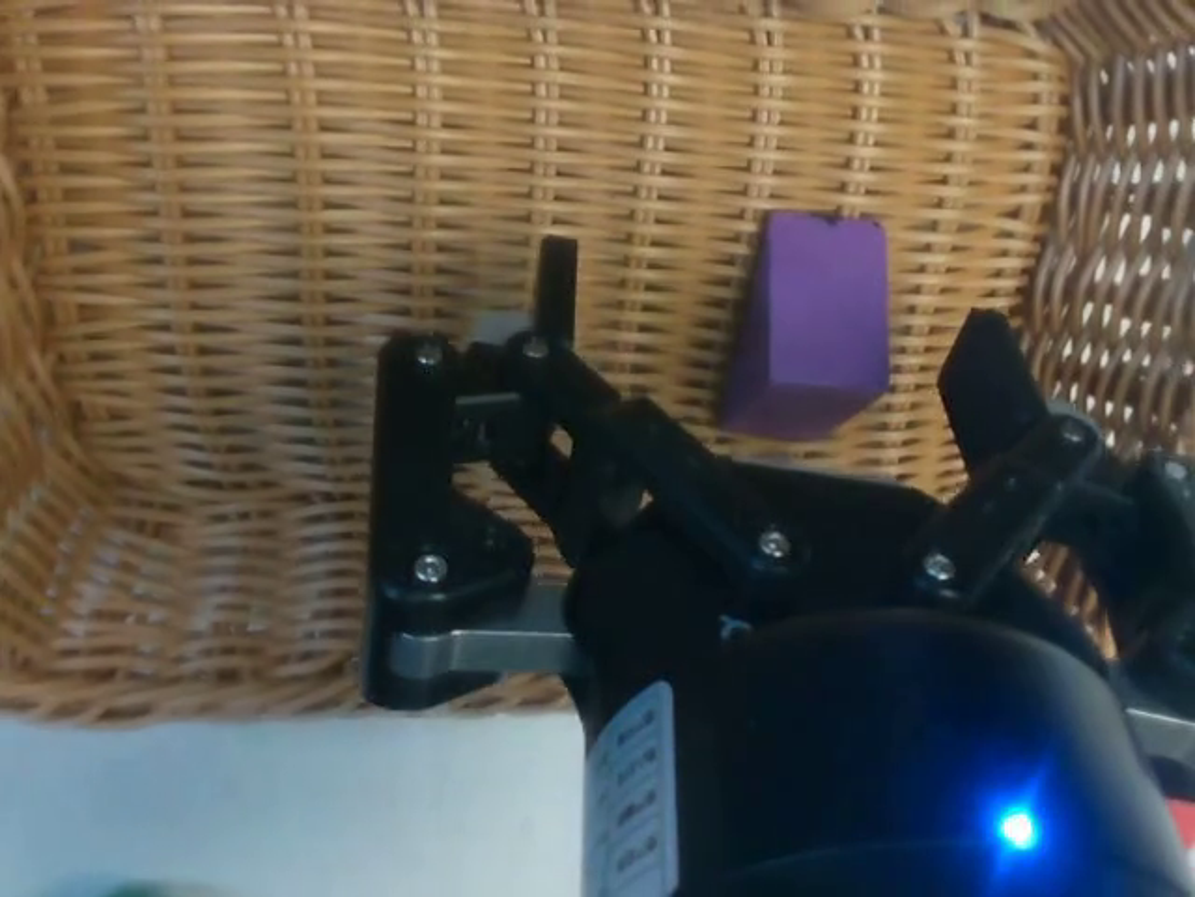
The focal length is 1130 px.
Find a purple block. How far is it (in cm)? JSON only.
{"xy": [809, 322], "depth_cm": 26.9}
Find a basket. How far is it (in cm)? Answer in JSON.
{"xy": [224, 281], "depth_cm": 26.8}
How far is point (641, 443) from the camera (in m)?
0.155
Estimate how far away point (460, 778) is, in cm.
35.5
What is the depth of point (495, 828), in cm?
36.7
